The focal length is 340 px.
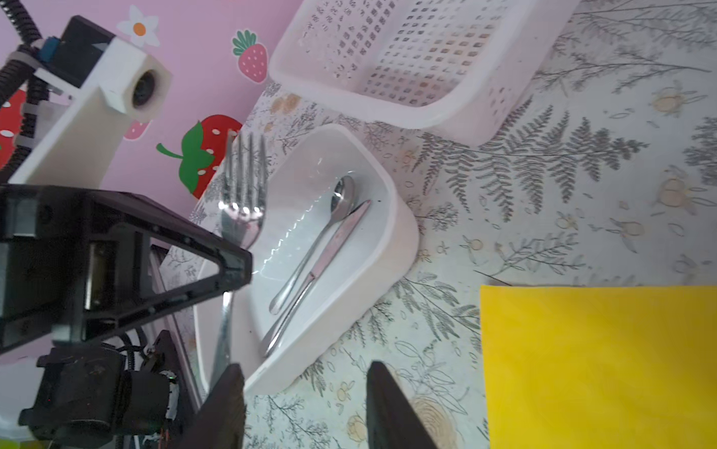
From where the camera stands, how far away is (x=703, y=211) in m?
0.218

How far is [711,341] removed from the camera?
200 millimetres

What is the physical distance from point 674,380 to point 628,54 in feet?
0.644

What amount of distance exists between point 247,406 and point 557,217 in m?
0.323

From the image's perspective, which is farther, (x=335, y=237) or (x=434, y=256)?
(x=335, y=237)

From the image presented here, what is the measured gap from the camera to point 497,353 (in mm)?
244

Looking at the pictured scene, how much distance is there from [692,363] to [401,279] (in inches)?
6.46

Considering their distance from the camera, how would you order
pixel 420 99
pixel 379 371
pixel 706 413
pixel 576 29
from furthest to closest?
pixel 420 99 > pixel 576 29 > pixel 706 413 > pixel 379 371

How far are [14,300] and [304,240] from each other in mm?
280

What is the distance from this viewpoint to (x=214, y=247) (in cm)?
16.0

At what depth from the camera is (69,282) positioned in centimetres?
13.6

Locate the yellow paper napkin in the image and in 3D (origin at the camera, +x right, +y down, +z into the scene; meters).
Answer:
[641,393], at (0.139, 0.078, 0.207)

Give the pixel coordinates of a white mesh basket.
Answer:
[430,24]

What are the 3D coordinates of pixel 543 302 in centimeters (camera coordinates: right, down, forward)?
(11.3, 4.4, 24.1)

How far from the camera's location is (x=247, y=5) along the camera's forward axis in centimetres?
56.8

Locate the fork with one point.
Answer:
(242, 186)

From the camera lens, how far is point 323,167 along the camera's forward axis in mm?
372

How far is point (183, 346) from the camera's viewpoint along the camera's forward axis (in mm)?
457

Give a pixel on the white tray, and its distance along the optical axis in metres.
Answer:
(398,230), 0.257 metres

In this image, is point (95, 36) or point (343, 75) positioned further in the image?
point (343, 75)

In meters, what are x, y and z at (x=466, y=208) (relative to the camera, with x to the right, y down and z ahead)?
(0.084, -0.014, 0.294)
